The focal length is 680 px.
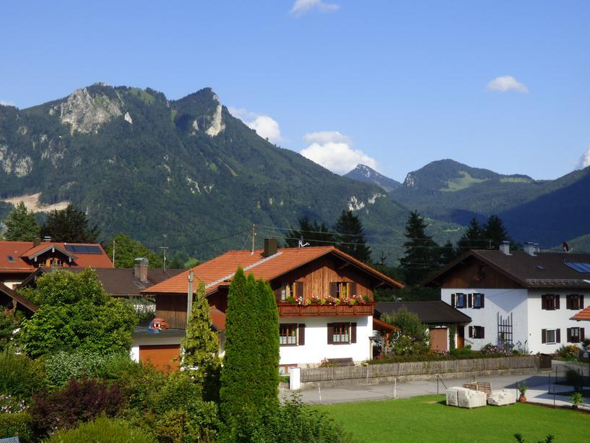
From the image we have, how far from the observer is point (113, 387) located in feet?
68.9

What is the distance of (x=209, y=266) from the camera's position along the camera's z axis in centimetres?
4893

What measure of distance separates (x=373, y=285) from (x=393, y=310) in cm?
572

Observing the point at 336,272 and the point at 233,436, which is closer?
the point at 233,436

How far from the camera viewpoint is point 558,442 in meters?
22.7

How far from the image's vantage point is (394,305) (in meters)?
51.0

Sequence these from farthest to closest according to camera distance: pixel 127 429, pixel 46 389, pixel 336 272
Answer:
pixel 336 272, pixel 46 389, pixel 127 429

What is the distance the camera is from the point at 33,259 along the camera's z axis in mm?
67305

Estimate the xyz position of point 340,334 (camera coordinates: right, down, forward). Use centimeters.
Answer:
(279, 696, 4242)

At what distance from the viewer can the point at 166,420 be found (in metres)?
18.9

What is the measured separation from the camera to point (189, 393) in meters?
21.5

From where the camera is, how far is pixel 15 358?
24.7m

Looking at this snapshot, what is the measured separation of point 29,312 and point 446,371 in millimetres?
23005

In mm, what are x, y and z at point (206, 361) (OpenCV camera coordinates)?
(-3558, 5664, 27810)

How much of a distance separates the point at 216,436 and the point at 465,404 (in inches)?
575

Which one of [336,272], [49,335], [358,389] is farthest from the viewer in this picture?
[336,272]

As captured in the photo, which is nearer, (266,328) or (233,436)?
(233,436)

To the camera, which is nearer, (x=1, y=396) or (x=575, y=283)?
(x=1, y=396)

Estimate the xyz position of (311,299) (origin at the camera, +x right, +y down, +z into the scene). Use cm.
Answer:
(97, 468, 4136)

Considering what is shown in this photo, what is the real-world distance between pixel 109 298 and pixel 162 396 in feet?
36.6

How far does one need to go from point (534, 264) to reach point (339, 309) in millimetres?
19129

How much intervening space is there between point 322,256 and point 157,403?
72.3 feet

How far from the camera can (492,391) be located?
107ft
